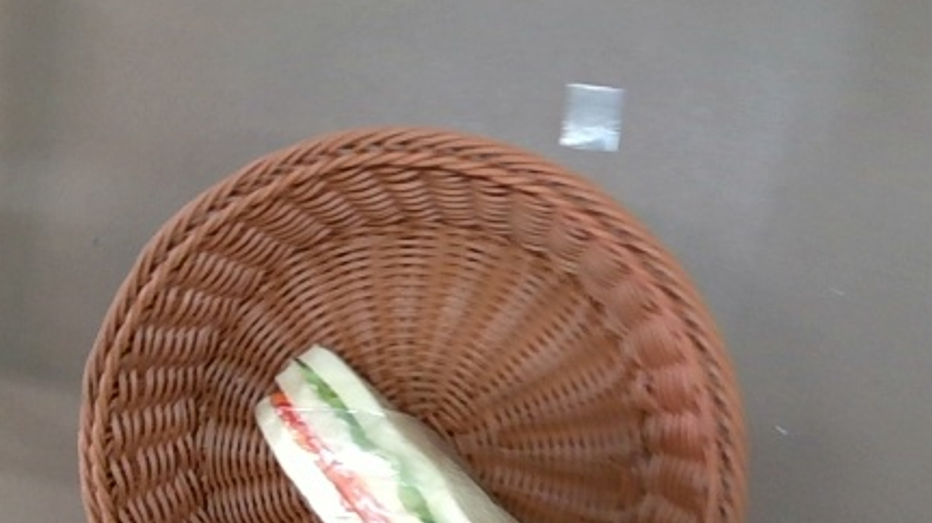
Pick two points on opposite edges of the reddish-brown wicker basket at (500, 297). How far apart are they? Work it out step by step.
Real size ≈ 29.2 cm
Edge pixels: (81, 456), (744, 456)
Size in pixels = 744 - 81 = 663 px
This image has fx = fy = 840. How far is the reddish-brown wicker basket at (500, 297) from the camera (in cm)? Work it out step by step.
Depth = focal length × real size / size in pixels = 840 × 29.2 / 663 = 37.0 cm
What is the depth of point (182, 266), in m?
0.36
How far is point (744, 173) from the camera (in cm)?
39.7
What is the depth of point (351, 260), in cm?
40.0
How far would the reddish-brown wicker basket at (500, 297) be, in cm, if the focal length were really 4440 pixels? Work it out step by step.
Depth = focal length × real size / size in pixels = 4440 × 29.2 / 663 = 195.5 cm
